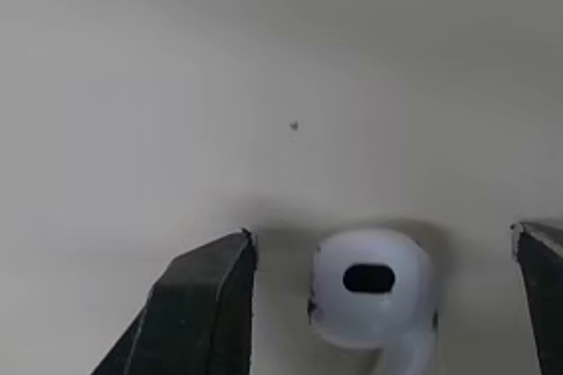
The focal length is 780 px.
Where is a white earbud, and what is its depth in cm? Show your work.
Location: (371, 274)
Endpoints: (334, 344), (435, 344)
Size in pixels = 435 - 334 = 101 px
Real size: about 1.3 cm
Distance from the camera = focal length * real size / size in pixels = 780 * 1.3 / 101 = 10.0 cm
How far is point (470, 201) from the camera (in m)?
0.10
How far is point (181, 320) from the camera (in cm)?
7.5
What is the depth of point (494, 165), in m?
0.10
